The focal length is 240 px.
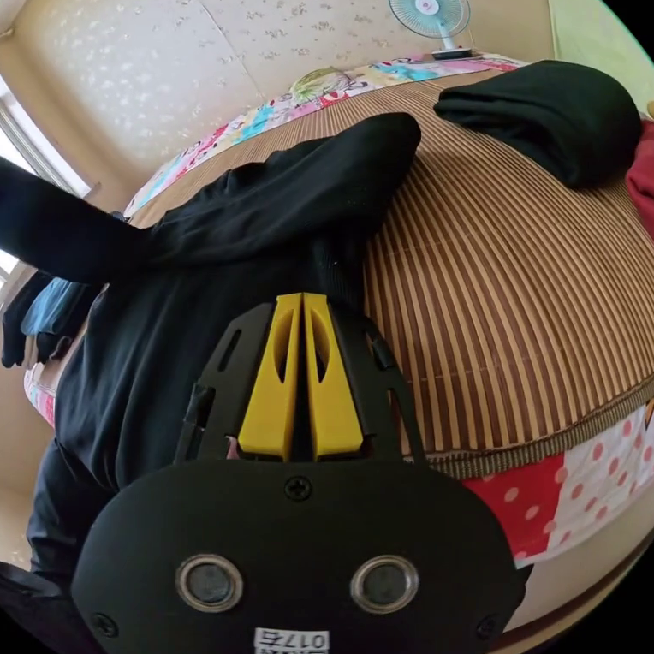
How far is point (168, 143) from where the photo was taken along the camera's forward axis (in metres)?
1.155

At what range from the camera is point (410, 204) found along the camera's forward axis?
0.663 ft

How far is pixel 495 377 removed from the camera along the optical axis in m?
0.115

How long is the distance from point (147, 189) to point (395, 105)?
1450 millimetres

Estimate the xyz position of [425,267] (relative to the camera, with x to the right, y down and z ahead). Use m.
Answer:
(0.073, -0.042, 0.165)

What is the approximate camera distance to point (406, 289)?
0.162 meters

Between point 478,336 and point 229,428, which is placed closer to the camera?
point 229,428

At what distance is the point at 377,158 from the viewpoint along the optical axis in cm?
17.3

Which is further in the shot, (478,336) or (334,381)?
(478,336)

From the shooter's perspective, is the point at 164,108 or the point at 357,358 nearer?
the point at 357,358

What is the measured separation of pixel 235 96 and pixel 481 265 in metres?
1.694

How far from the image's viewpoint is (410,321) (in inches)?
5.91

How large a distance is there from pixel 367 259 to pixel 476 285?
3.35 inches

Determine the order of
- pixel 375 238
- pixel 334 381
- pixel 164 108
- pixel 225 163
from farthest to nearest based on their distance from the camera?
pixel 164 108
pixel 225 163
pixel 375 238
pixel 334 381

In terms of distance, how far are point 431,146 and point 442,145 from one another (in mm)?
17

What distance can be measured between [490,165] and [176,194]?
2.685 ft

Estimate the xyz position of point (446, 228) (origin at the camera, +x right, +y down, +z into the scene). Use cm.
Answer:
(10.1, -7.8, 17.5)

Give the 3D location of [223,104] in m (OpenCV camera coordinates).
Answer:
(-0.607, -1.388, 0.980)

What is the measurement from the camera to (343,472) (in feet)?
0.168

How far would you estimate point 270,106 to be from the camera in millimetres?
904

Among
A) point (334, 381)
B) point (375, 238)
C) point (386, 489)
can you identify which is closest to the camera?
point (386, 489)

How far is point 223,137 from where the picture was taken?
33.47 inches

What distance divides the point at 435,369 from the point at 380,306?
5.6 cm
